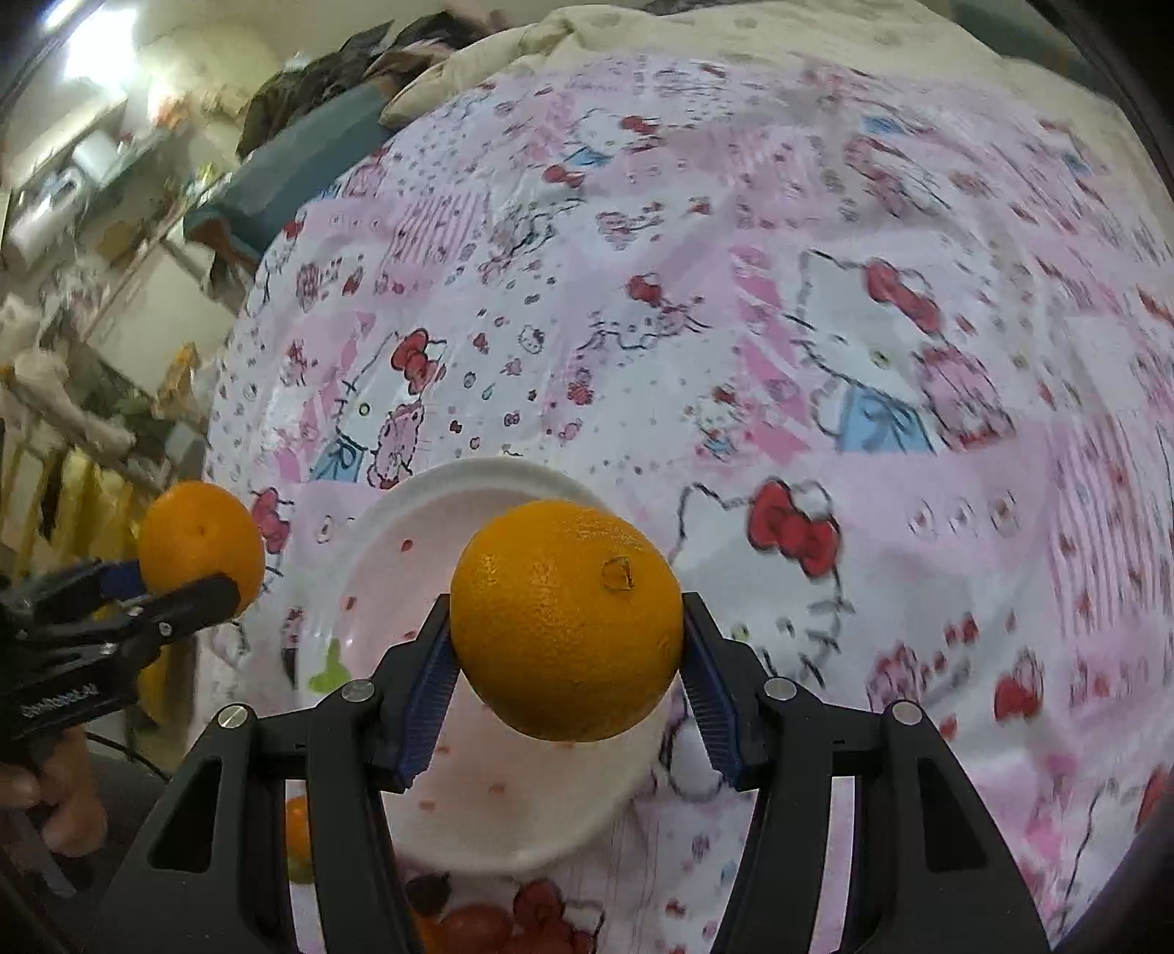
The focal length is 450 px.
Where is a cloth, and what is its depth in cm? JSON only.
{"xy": [682, 323], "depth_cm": 24.0}
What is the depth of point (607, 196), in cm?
31.4
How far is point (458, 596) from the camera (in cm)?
9.9
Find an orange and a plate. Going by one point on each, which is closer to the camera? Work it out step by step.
Orange: at (564, 610), depth ≈ 8.9 cm
Plate: at (503, 800), depth ≈ 16.5 cm
Comparison: 8.9 < 16.5
Closer to the camera: orange
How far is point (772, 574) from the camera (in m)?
0.166
